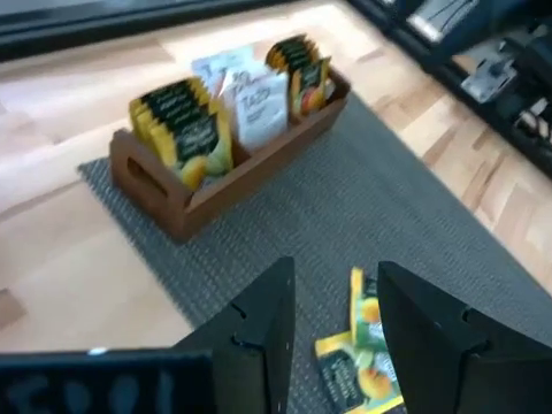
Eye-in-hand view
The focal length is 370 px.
> Depth to pixel [0, 298], please.
about 0.246 meters
> What is the distance between the camera and pixel [39, 228]?
about 0.277 meters
> Tell me the distance from the camera to pixel [303, 330].
about 0.298 meters
> how much farther is pixel [435, 182] compared to pixel [38, 260]
about 0.198 meters
> How far is pixel [127, 96] from where the picture was taken?
about 0.370 meters
> Compute the depth of pixel [424, 307] in camera coordinates.
about 0.074 meters
> How much distance lies between pixel [0, 298] and pixel [127, 96], point to point?
about 0.208 meters
